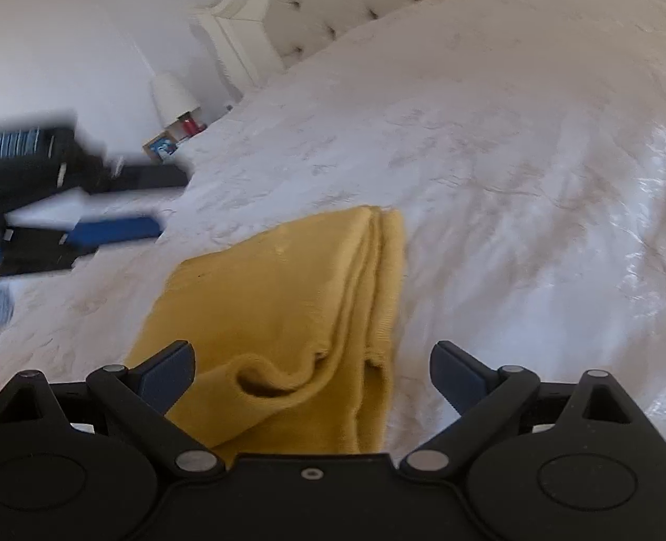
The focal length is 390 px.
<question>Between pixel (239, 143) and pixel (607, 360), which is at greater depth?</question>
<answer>Pixel (239, 143).</answer>
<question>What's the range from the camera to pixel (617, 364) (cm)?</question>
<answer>Roughly 13.5 cm.</answer>
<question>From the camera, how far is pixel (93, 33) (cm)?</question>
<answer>Roughly 143.3 cm.</answer>
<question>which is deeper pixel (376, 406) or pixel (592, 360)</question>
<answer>Pixel (376, 406).</answer>
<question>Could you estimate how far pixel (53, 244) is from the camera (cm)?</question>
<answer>Roughly 19.1 cm.</answer>
